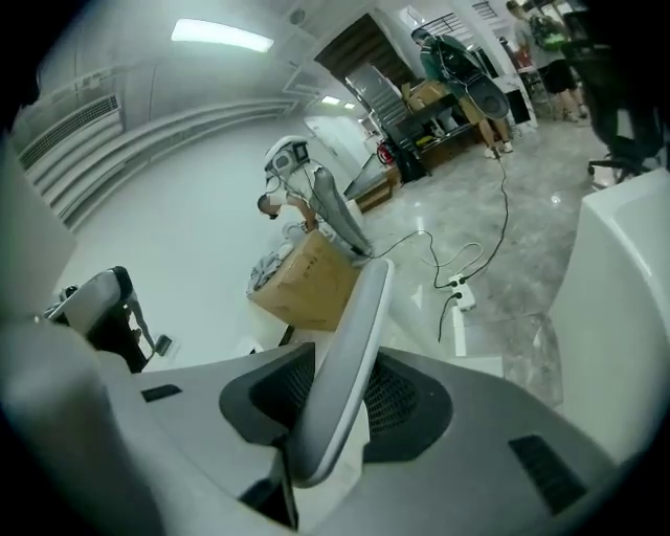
depth of point (401,150)
Tell me briefly. Answer: Point (401,150) sits about 2.13m away.
At what distance from the camera does point (360,188) appear? Tell me briefly. Answer: Depth: 3.00m.
ok so point (319,311) and point (233,150), which one is further away from the camera in this shot
Tell me briefly. Answer: I think point (233,150).
How far from the camera would you say point (450,179) is? Tell me briefly. Answer: Around 1.51m.
How far apart, point to point, are point (401,150) and point (233,150)? Tell me briefly. Answer: It's about 2.55m.
What's the distance from my viewpoint to point (326,316)? Tell me briefly. Answer: Depth: 1.11m.
